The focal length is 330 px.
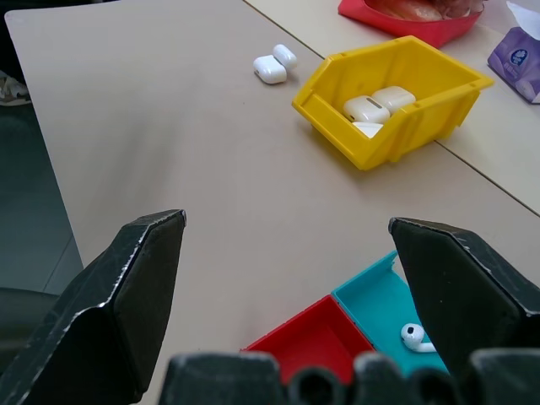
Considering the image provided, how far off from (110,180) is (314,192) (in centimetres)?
18.4

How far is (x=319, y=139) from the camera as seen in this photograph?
0.359 m

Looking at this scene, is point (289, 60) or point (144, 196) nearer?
point (144, 196)

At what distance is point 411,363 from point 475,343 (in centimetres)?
16.8

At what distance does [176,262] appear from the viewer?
94 millimetres

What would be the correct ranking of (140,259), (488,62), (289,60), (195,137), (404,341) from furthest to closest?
(488,62), (289,60), (195,137), (404,341), (140,259)

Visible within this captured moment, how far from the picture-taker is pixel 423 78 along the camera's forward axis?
38.7 cm

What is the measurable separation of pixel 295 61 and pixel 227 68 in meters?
0.090

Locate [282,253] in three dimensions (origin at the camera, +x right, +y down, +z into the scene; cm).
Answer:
(1.3, 4.0, 26.1)

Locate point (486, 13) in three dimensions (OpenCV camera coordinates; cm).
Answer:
(40.0, -34.1, 59.5)

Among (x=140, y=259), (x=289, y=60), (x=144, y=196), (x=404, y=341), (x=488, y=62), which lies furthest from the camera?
(x=488, y=62)

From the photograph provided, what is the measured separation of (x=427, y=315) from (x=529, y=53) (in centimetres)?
52.4

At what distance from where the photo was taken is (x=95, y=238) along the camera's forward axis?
0.254 m

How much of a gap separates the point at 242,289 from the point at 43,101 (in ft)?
1.020

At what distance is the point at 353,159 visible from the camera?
31.1 cm

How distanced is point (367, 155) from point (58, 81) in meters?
0.362

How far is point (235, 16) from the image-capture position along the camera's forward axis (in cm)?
55.6

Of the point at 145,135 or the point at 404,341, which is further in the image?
the point at 145,135

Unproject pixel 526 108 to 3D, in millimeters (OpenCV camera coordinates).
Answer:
(347, -124, 437)

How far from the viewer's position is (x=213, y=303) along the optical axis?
229 millimetres

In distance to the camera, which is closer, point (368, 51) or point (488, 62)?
point (368, 51)

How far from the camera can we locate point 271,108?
0.389 metres

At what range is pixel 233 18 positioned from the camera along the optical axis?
1.812ft
